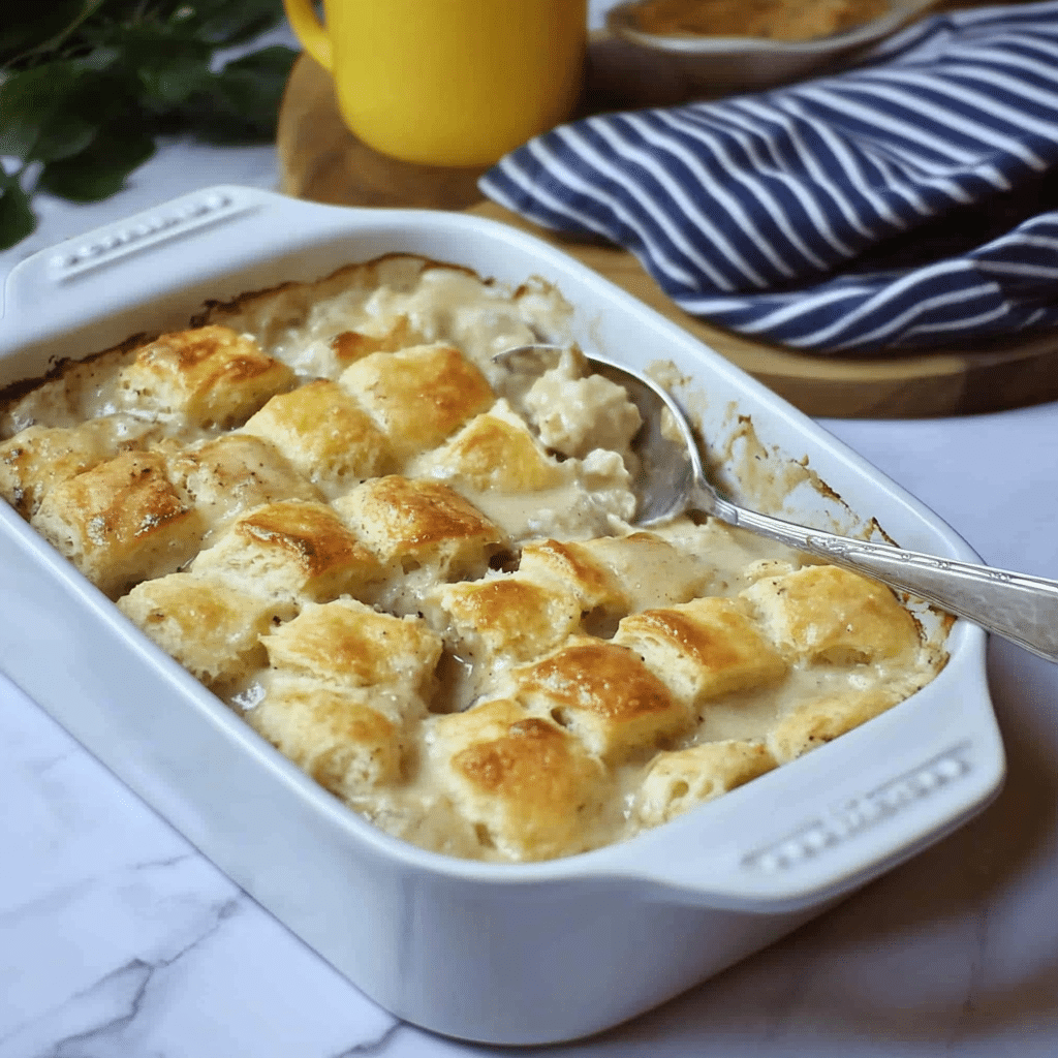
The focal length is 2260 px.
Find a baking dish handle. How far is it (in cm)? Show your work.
Pixel: (837, 806)
Endpoints: (659, 895), (996, 727)
Size in the image = √((996 − 659)² + (895 − 727)²) = 377 px
Physical size ≈ 9.0 cm
Depth = focal length × physical size ÷ size in the image = 2260 × 9.0 ÷ 377 = 54.0 cm
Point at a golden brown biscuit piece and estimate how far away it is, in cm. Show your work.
Pixel: (292, 555)
Endpoints: (204, 550), (377, 559)
Size in the image = √((377 − 204)² + (559 − 550)²) = 173 px
Physical size ≈ 4.9 cm
Depth = focal length × physical size ÷ size in the image = 2260 × 4.9 ÷ 173 = 64.0 cm
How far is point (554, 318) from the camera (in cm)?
77.2
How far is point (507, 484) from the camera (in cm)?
69.8
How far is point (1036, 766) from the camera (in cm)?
64.8
